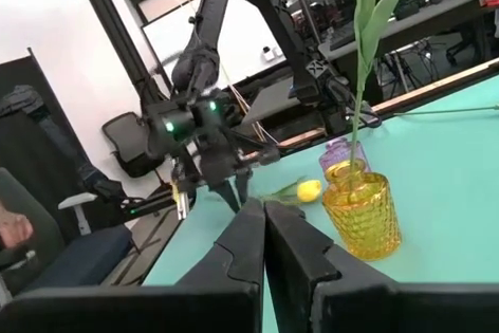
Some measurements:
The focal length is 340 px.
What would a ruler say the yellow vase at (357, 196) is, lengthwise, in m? 0.110 m
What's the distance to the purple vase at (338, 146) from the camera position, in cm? 51.2 cm
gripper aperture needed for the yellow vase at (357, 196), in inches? 2.6 in
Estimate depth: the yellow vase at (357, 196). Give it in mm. 364 mm
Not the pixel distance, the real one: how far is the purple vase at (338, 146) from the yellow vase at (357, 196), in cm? 16.0 cm
